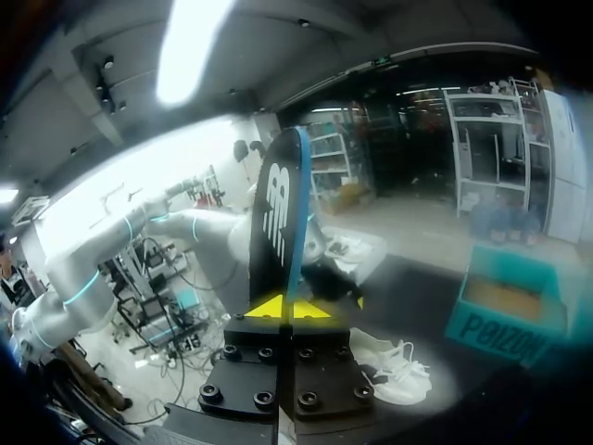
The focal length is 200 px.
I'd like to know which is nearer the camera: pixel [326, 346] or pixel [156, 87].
pixel [326, 346]
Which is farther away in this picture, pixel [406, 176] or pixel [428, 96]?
pixel [406, 176]
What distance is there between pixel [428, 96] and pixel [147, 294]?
5.15 m
